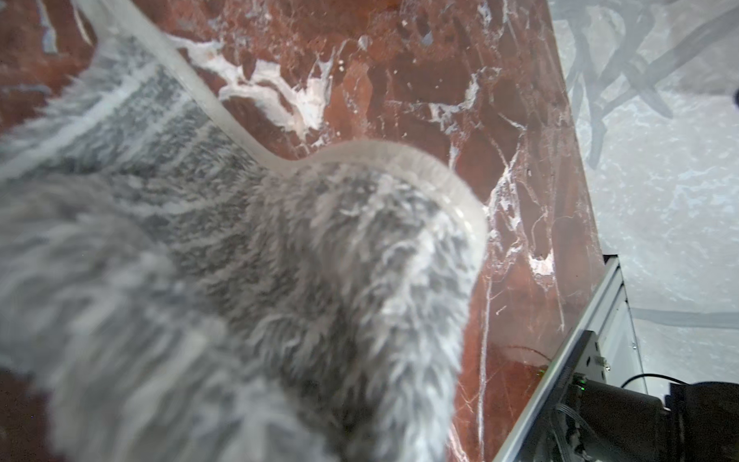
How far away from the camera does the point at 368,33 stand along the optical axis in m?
0.17

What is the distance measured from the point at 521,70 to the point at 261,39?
0.31m

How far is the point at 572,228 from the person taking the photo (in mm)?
372

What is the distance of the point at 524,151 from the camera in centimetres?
30.2

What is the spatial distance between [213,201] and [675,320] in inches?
26.79

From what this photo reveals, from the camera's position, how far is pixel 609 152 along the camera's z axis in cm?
45.4

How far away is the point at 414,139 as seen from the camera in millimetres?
190

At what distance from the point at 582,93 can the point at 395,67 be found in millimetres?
441

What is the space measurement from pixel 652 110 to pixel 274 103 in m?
0.54

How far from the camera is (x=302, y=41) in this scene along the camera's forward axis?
0.14m

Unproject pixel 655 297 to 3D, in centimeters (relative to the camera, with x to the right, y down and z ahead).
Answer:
(47.7, 10.4, 47.5)

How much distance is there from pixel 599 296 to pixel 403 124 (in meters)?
0.42

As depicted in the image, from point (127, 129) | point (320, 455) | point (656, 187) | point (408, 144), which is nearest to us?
point (320, 455)

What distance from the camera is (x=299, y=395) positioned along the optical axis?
2.77 inches

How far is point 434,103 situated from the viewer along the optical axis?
208 millimetres

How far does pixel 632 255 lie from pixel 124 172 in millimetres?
659

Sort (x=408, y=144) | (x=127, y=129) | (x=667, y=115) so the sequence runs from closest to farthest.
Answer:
(x=127, y=129), (x=408, y=144), (x=667, y=115)

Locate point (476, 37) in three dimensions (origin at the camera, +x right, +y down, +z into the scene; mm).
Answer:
(101, -172, 260)

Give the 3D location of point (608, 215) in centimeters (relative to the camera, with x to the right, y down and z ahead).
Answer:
(41.0, -2.6, 48.4)

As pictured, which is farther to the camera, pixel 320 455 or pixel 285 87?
pixel 285 87

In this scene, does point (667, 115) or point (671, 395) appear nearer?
point (671, 395)

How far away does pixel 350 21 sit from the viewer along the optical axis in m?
0.16

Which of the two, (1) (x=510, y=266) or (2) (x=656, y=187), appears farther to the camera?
(2) (x=656, y=187)
